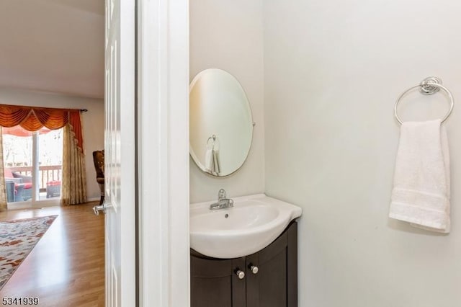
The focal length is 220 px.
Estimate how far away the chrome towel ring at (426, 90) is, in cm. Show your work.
Edge pixels: (394, 103), (454, 102)
Real size ≈ 19.7 cm
Size in the image = √((454 - 394)² + (103 - 102)²) = 60 px
Depth = focal length · real size / size in the image = 220 · 19.7 / 60 = 72.2 cm
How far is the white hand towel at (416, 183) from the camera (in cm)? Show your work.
Edge pixels: (421, 121), (421, 227)
Real size ≈ 34.0 cm
Size in the image = 227 - 121 = 106 px
Depth = focal length · real size / size in the image = 220 · 34.0 / 106 = 70.6 cm
